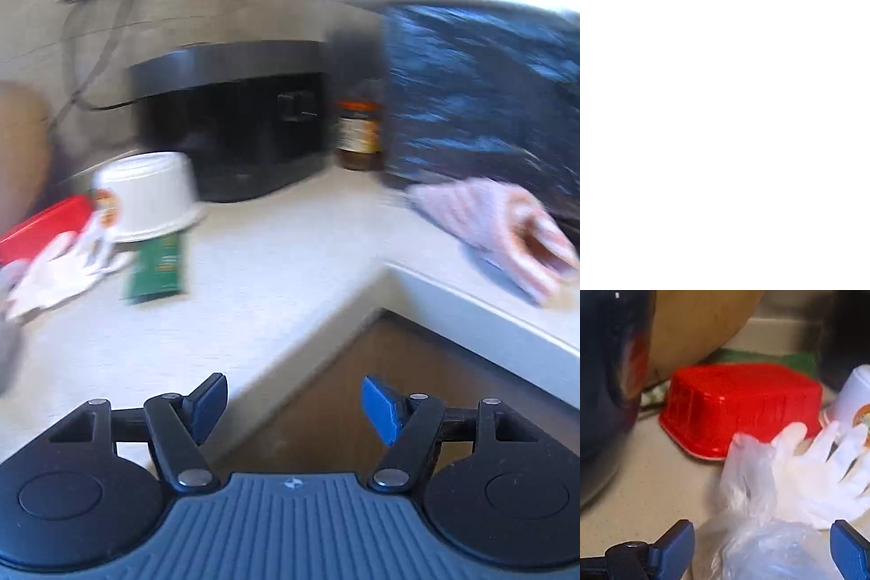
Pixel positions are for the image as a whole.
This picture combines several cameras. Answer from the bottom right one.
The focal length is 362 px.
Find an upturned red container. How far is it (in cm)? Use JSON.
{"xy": [740, 406], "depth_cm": 33.0}
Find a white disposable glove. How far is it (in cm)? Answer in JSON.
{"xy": [822, 473], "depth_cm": 35.4}
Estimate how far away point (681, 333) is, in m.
0.387
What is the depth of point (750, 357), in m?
0.519
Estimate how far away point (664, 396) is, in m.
0.385
